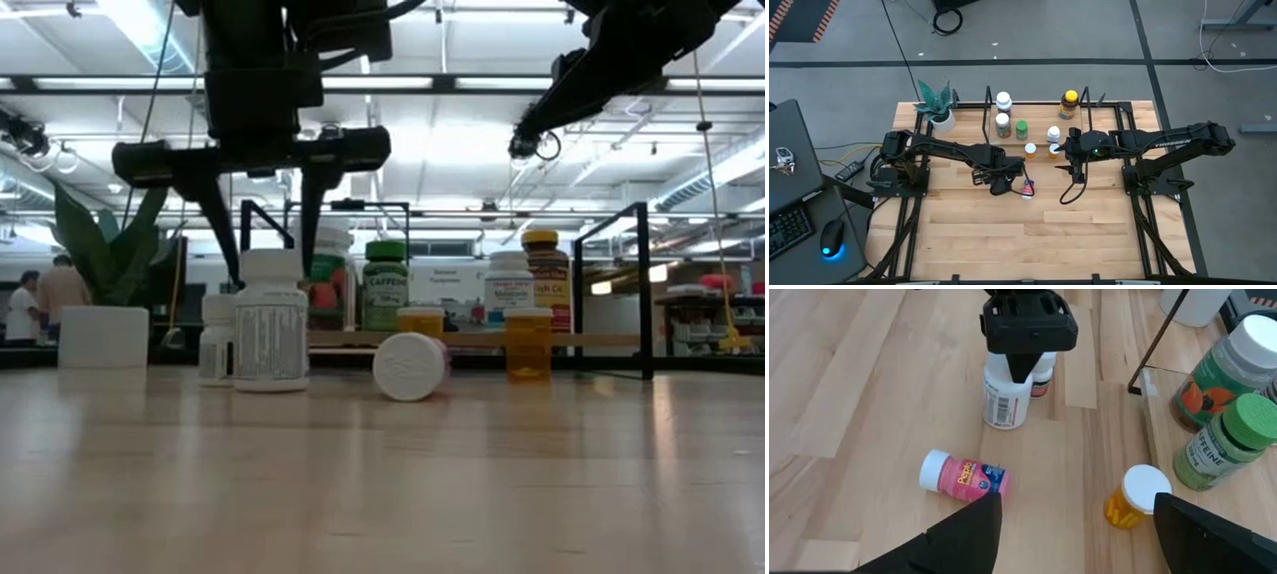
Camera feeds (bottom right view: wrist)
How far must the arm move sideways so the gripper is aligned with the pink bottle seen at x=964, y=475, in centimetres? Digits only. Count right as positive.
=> -8.9
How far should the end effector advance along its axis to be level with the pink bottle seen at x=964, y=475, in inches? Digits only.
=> 6.3
